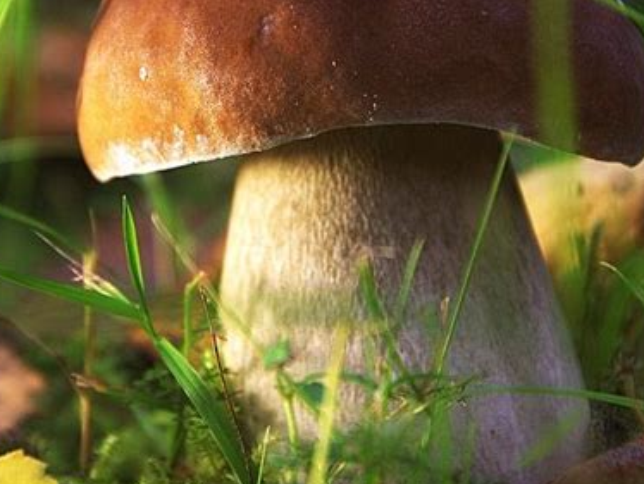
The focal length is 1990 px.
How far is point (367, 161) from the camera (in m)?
0.36
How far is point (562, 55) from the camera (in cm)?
33.9
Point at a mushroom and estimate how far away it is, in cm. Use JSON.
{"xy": [367, 117], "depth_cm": 32.8}
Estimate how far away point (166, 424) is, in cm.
36.7
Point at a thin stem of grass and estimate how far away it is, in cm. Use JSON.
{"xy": [472, 257], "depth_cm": 32.1}
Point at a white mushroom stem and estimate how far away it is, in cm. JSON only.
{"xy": [383, 228], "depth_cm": 36.5}
